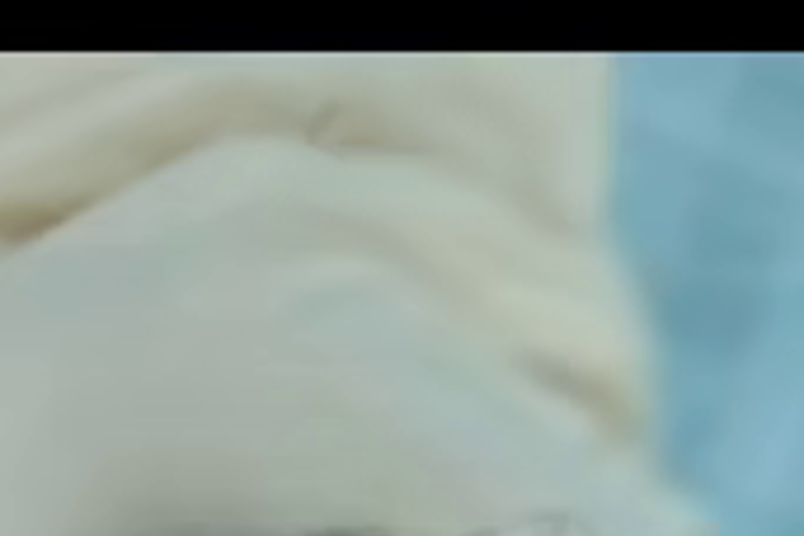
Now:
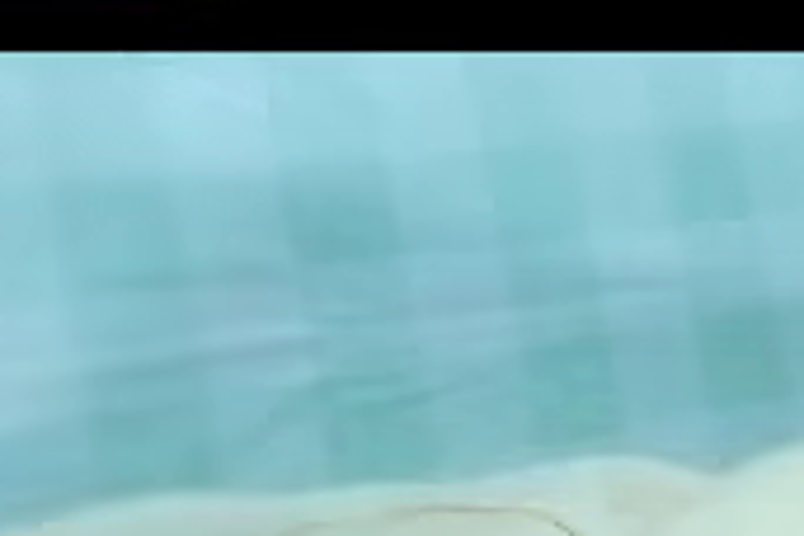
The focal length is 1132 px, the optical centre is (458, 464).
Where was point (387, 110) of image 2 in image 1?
out of view
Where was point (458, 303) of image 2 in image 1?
out of view
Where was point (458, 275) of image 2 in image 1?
out of view
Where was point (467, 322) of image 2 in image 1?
out of view
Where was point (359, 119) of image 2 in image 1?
out of view
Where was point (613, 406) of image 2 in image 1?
out of view
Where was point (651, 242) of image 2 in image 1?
out of view
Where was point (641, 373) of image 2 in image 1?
out of view
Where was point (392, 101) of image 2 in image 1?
out of view
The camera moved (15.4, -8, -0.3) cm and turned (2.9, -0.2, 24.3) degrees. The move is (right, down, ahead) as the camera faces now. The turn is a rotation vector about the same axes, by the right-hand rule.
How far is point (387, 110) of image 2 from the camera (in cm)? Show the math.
Same point in image 1: out of view, so can't triangulate
Depth ≈ 40.7 cm
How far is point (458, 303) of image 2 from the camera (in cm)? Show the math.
Same point in image 1: out of view, so can't triangulate
Depth ≈ 40.8 cm
